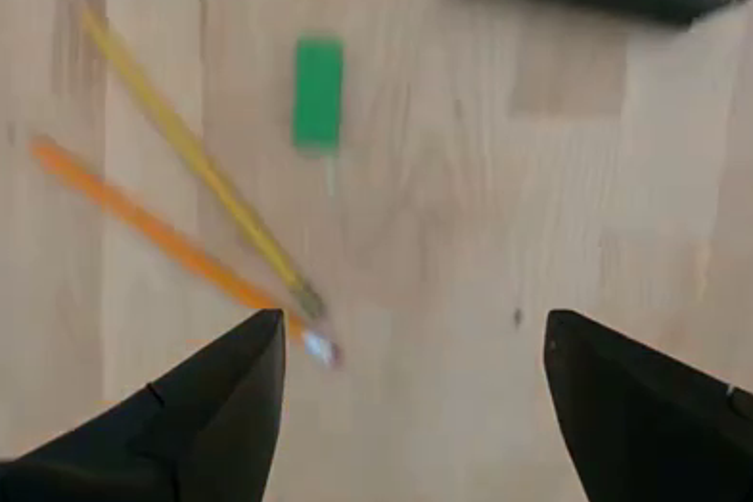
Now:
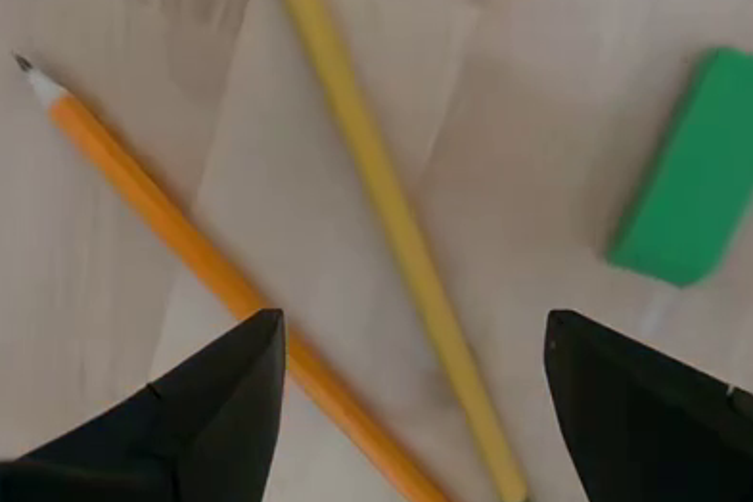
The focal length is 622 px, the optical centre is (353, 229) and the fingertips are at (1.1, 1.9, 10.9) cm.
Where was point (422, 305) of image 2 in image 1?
[221, 198]
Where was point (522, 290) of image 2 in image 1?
[267, 179]
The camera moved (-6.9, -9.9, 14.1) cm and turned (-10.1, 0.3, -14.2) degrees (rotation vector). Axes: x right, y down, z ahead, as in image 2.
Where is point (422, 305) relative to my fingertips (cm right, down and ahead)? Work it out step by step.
In image 1: (221, 198)
Lens distortion: small
With the camera's turn undone = (221, 198) rotated by (10.1, -0.3, 14.2) degrees = (240, 54)
Shift in y = 54 - 305 = -251 px
Pixels from centre = 54 - 229 = -175 px
Depth = (focal length * move down - pixels from centre * move ahead) / shift = (622 * (-9.9) - (-175) * 14.1) / (-251) = (-6157.8 - (-2467.5)) / (-251) = -3690.3 / (-251) = 14.7 cm
Right of the camera = (x - centre x) * depth / focal length = (422 - 353) * 14.7 / 622 = 1.6 cm
Down from the camera = (y - centre y) * depth / focal length = (305 - 229) * 14.7 / 622 = 1.8 cm
Offset = (right, down, depth) - fingertips = (1.6, 1.8, 14.7) - (1.1, 1.9, 10.9) = (0.5, -0.1, 3.8) cm
Would closing now pinch that exact spot? no
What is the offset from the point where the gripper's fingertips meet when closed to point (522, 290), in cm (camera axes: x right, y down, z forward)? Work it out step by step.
In image 1: (267, 179)
Lens distortion: small
With the camera's turn undone = (267, 179) rotated by (10.1, -0.3, 14.2) degrees = (290, 46)
Shift in y = 46 - 290 = -244 px
Pixels from centre = 46 - 229 = -183 px
Depth = (focal length * move down - pixels from centre * move ahead) / shift = (622 * (-9.9) - (-183) * 14.1) / (-244) = (-6157.8 - (-2580.3)) / (-244) = -3577.5 / (-244) = 14.7 cm
Right of the camera = (x - centre x) * depth / focal length = (522 - 353) * 14.7 / 622 = 4.0 cm
Down from the camera = (y - centre y) * depth / focal length = (290 - 229) * 14.7 / 622 = 1.4 cm
Offset = (right, down, depth) - fingertips = (4.0, 1.4, 14.7) - (1.1, 1.9, 10.9) = (2.9, -0.5, 3.8) cm
Would closing now pinch that exact spot? no
